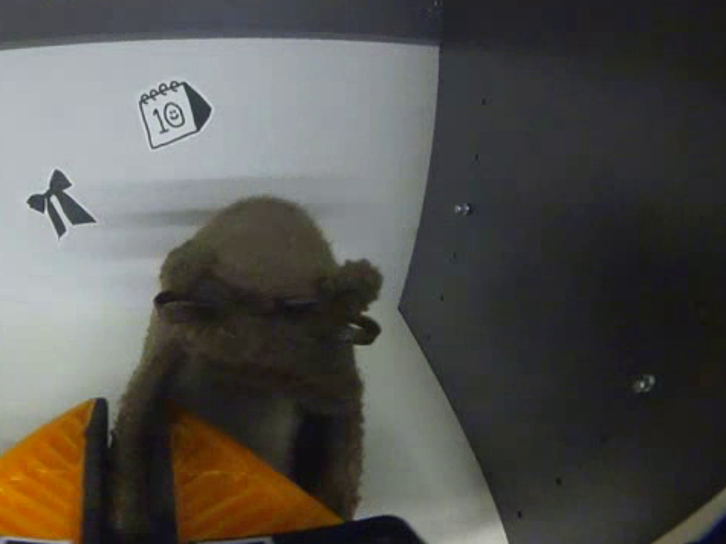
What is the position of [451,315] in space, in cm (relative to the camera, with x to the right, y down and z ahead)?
(5.7, 3.1, 30.3)

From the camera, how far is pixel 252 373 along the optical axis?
0.481 feet

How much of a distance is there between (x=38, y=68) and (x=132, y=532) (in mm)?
281

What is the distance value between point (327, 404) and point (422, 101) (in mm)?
228

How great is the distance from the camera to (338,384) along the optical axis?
156 millimetres

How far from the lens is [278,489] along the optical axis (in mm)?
102

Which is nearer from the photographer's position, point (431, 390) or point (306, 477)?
point (306, 477)

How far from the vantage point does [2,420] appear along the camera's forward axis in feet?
0.673

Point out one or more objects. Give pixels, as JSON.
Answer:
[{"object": "brown fuzzy shoe", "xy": [260, 314]}]

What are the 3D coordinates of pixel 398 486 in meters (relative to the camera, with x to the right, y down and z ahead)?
(0.031, 0.123, 0.234)

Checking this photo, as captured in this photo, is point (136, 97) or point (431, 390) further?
point (431, 390)

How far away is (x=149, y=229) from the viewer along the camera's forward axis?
0.964 ft

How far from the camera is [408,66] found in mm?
285

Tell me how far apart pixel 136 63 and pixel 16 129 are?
93mm

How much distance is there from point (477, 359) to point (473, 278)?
0.050m

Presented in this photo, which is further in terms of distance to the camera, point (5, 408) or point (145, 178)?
point (145, 178)

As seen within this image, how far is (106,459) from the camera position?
10.4 centimetres

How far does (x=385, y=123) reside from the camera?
0.302 meters
